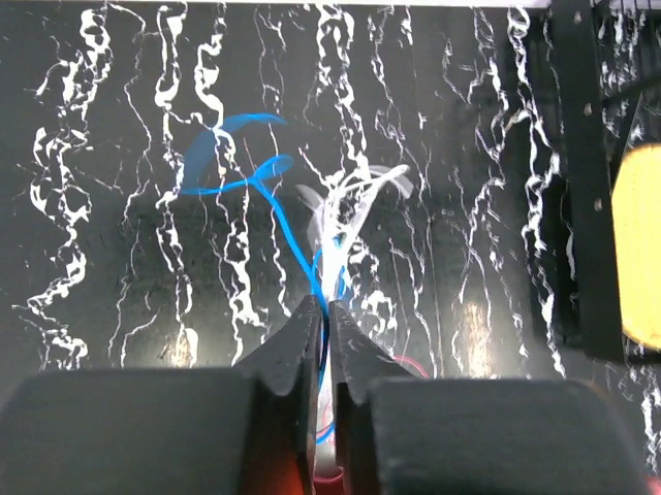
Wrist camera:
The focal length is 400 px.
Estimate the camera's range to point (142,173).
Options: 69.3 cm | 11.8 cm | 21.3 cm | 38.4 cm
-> 38.4 cm
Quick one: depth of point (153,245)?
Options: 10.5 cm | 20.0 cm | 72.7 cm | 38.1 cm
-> 38.1 cm
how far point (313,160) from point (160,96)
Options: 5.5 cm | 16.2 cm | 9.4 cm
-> 16.2 cm
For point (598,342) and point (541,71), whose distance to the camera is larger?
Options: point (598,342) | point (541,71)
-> point (541,71)
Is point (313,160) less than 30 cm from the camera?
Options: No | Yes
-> No
